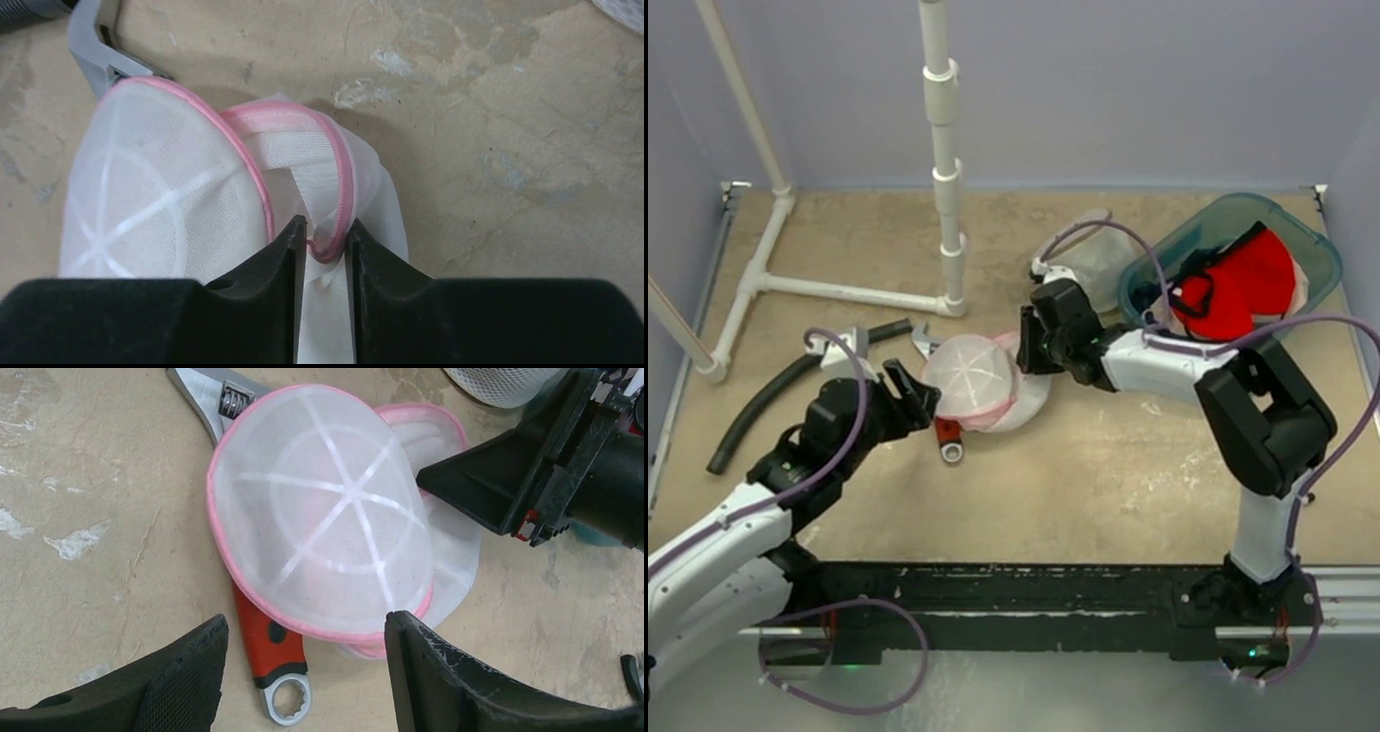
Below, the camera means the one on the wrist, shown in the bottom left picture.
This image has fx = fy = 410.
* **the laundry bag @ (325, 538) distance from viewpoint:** 205 millimeters
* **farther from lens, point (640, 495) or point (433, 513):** point (433, 513)
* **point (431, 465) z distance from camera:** 282 millimeters
